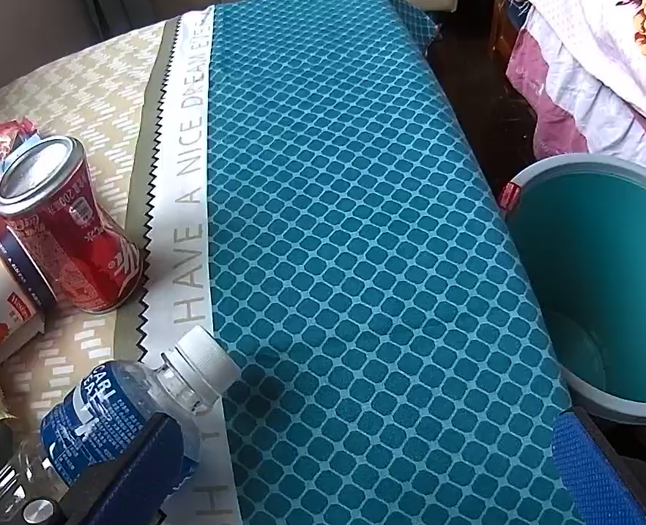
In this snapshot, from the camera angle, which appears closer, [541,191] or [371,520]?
[371,520]

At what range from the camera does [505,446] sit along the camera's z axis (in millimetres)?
182

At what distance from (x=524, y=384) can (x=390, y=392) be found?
0.216 feet

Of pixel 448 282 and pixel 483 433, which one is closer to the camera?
pixel 483 433

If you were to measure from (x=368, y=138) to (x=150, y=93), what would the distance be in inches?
8.39

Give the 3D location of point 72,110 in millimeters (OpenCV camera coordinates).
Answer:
(-255, -155, 386)

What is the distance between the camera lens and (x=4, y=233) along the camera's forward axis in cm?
22.7

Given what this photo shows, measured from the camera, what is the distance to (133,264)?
24.6 centimetres

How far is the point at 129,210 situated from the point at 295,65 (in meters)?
0.186

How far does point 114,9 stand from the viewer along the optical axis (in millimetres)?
940

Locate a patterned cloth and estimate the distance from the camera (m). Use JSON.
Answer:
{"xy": [375, 272], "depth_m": 0.241}

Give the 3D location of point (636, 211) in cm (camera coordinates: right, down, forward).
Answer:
(29.1, -5.3, 34.8)

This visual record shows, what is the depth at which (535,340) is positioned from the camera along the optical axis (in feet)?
0.679

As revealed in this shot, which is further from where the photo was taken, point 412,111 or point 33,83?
point 33,83

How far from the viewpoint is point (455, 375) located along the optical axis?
204 millimetres

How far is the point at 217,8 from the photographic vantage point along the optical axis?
0.450 meters

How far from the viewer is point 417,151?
287mm

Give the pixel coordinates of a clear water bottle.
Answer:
[119, 411]

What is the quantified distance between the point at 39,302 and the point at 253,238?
0.140 m
